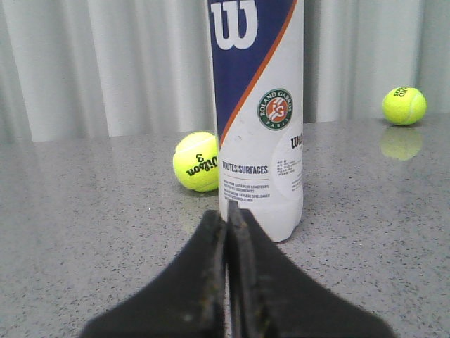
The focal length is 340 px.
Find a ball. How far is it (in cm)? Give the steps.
Pixel: (194, 160)
Edges: (195, 132), (195, 190)
Apparent span = 190 − 132 = 58 px
Physical span ≈ 6.5 cm
Depth = focal length × physical span ÷ apparent span = 340 × 6.5 ÷ 58 = 38.1 cm
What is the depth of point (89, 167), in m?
0.51
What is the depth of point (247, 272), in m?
0.08
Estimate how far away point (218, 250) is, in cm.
9.3
